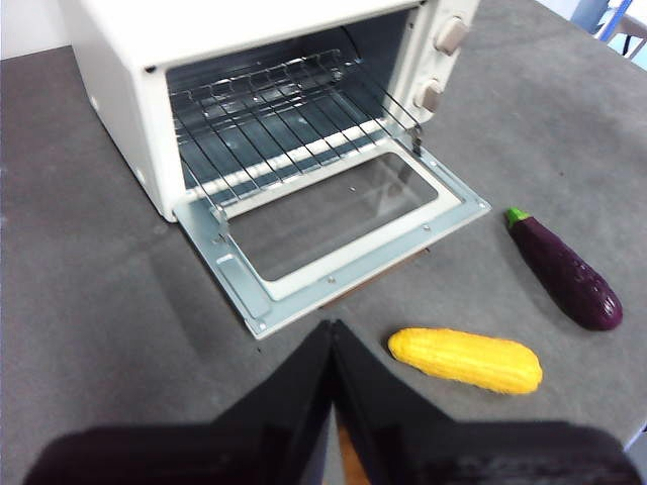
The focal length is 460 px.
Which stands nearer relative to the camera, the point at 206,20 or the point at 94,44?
the point at 206,20

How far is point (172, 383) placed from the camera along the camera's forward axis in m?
0.39

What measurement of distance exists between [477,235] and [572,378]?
6.96 inches

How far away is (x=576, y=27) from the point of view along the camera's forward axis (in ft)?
2.87

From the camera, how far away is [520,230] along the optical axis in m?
0.52

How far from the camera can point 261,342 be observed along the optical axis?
42.0 centimetres

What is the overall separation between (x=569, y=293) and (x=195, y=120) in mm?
458

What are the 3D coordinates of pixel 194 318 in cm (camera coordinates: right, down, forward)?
(-12.6, 7.0, 42.5)

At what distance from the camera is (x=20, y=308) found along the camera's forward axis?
409mm

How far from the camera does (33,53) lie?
621 millimetres

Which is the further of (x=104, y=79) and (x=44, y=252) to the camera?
(x=44, y=252)

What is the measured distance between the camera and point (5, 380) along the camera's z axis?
371 mm

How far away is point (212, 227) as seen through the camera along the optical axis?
1.421ft

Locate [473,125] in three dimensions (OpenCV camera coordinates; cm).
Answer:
(20.2, -16.7, 65.4)

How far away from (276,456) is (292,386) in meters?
0.03

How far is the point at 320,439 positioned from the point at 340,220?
0.42 metres
